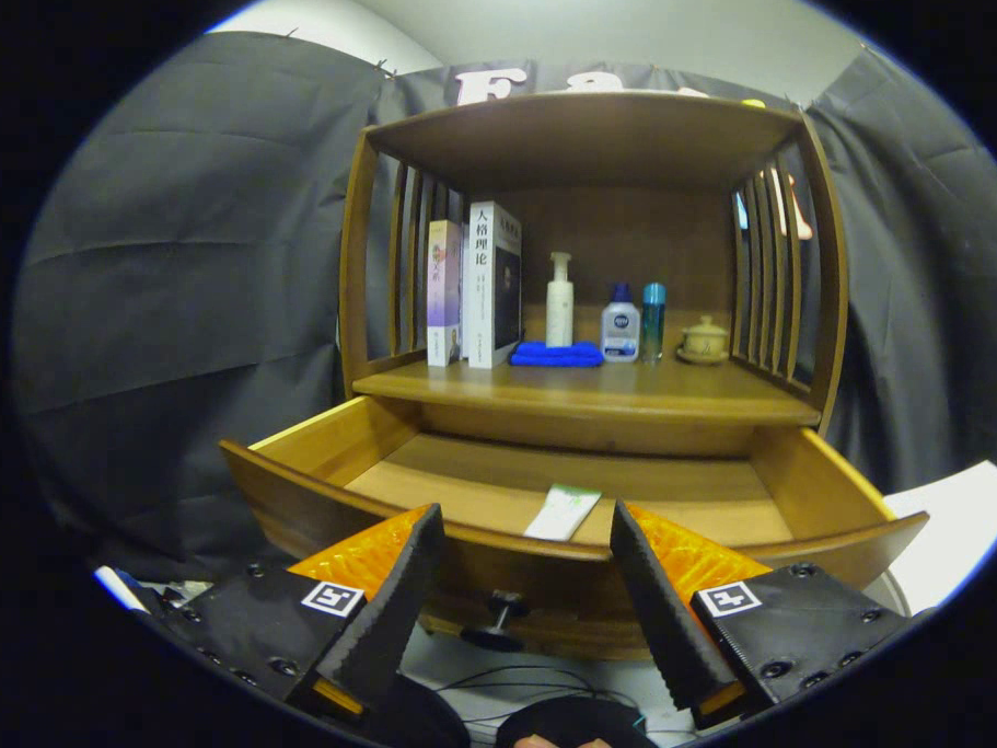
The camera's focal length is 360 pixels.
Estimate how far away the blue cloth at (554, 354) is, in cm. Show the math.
True span ≈ 12.9 cm
Endpoints: (512, 354), (601, 354)
Span in the image = 601 - 512 = 89 px
Depth = focal length · true span / span in the image = 360 · 12.9 / 89 = 52.2 cm
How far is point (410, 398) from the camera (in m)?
0.373
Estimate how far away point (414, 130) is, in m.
0.343
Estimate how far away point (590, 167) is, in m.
0.503
